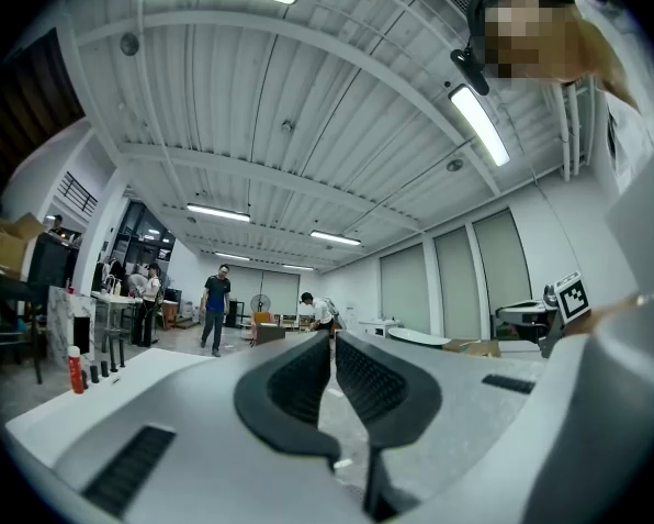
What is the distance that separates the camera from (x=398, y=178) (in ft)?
7.066

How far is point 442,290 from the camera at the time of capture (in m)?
3.022

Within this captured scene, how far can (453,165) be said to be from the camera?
1343 mm

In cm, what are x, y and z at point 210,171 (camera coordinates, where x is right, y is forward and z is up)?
(-178.5, 200.8, 134.1)

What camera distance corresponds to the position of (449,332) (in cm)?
273.1

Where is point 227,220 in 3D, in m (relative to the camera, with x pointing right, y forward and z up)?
(-2.266, 3.384, 0.927)

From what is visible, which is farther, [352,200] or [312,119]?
[352,200]

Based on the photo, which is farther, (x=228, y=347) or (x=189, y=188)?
(x=228, y=347)

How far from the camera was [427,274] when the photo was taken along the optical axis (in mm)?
3246

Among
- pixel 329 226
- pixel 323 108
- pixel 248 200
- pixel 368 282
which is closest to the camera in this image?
pixel 323 108

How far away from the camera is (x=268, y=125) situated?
142.3cm

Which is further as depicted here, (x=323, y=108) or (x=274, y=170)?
(x=274, y=170)

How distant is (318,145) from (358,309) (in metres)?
4.572

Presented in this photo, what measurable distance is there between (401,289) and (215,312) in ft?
13.853

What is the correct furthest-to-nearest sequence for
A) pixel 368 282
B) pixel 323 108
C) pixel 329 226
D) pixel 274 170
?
pixel 368 282 > pixel 329 226 > pixel 274 170 > pixel 323 108

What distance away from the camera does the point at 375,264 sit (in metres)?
4.757

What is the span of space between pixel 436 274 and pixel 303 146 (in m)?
3.353

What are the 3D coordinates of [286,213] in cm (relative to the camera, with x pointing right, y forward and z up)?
(-81.4, 321.5, 97.4)

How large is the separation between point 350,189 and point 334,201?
342mm

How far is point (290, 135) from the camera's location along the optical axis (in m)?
1.570

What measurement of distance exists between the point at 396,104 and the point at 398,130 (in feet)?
0.973

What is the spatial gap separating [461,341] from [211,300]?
4441mm

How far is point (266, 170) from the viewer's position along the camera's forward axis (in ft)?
6.555
